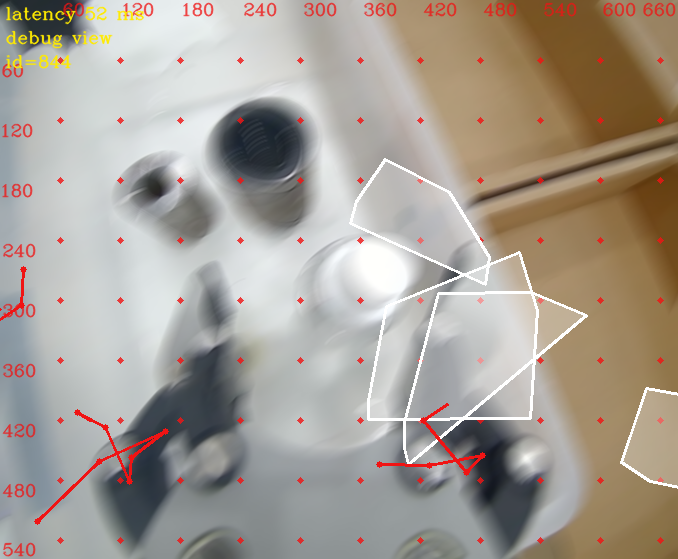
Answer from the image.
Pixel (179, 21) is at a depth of 152 mm.
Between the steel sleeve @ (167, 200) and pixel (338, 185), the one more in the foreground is the steel sleeve @ (167, 200).
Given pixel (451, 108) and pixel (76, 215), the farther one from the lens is pixel (451, 108).
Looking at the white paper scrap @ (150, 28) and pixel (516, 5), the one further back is pixel (516, 5).
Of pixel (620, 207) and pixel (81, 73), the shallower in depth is pixel (81, 73).
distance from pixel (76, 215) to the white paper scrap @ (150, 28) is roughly 123 mm
